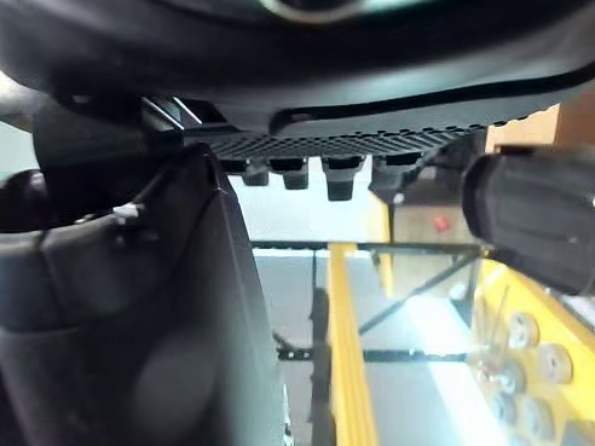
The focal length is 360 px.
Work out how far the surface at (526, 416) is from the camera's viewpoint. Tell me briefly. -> Relative to the camera, the surface at (526, 416) sits at a depth of 87.9 cm.
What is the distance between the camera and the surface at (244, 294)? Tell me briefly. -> Measured from the camera, the surface at (244, 294) is 7.5 cm away.
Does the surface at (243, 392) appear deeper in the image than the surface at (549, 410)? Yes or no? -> no
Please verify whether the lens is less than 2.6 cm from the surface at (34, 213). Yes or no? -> no
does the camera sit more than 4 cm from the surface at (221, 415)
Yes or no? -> yes
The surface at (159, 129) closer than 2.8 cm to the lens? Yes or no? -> no
